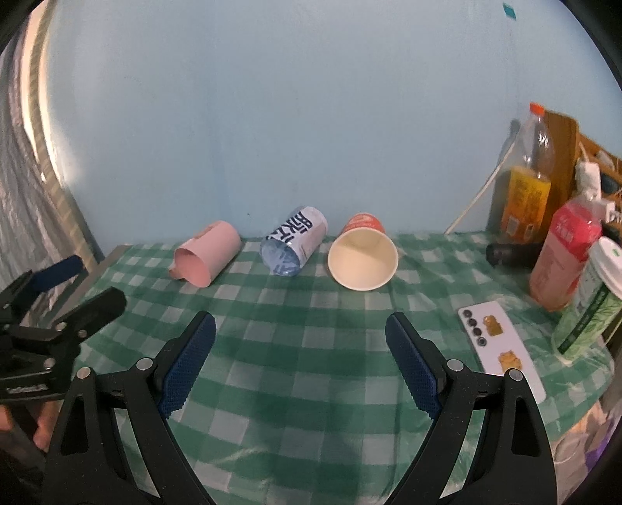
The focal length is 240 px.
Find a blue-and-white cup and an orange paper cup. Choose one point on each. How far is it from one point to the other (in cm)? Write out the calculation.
Blue-and-white cup: at (294, 241), depth: about 31.4 cm
Orange paper cup: at (364, 253), depth: about 33.7 cm
Difference across the image: about 10.1 cm
Depth difference = 33.7 - 31.4 = 2.3 cm
Straight-line distance = sqrt(difference across the image^2 + depth difference^2) = sqrt(10.1^2 + 2.3^2) = 10.4 cm
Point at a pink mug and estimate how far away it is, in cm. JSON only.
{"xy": [206, 255], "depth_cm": 32.0}
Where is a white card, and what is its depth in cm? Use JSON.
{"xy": [498, 342], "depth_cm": 19.0}
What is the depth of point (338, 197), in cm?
39.2
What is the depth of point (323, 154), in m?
0.355
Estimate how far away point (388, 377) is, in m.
0.200
